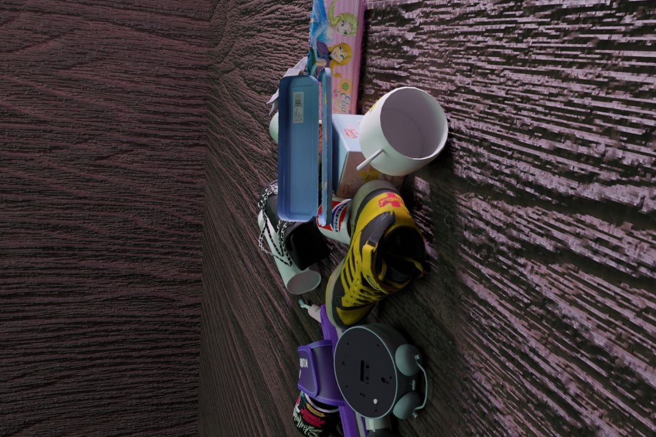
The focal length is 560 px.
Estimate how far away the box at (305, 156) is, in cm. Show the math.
Opposite edges: (305, 74), (305, 221)
Physical span parallel to the image plane ≈ 20.3 cm
Apparent span = 221 − 74 = 147 px
Depth = focal length × physical span / apparent span = 560 × 20.3 / 147 = 77.3 cm
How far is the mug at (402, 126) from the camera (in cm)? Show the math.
Opposite edges: (358, 131), (448, 131)
Physical span parallel to the image plane ≈ 10.5 cm
Apparent span = 448 − 358 = 90 px
Depth = focal length × physical span / apparent span = 560 × 10.5 / 90 = 65.3 cm
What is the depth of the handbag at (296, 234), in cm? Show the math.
Opposite edges: (267, 185), (313, 264)
Physical span parallel to the image plane ≈ 17.0 cm
Apparent span = √((313 − 267)² + (264 − 185)²) = 91 px
Depth = focal length × physical span / apparent span = 560 × 17.0 / 91 = 104.6 cm
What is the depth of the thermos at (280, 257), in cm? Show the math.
Opposite edges: (257, 217), (321, 282)
Physical span parallel to the image plane ≈ 18.8 cm
Apparent span = √((321 − 257)² + (282 − 217)²) = 91 px
Depth = focal length × physical span / apparent span = 560 × 18.8 / 91 = 115.7 cm
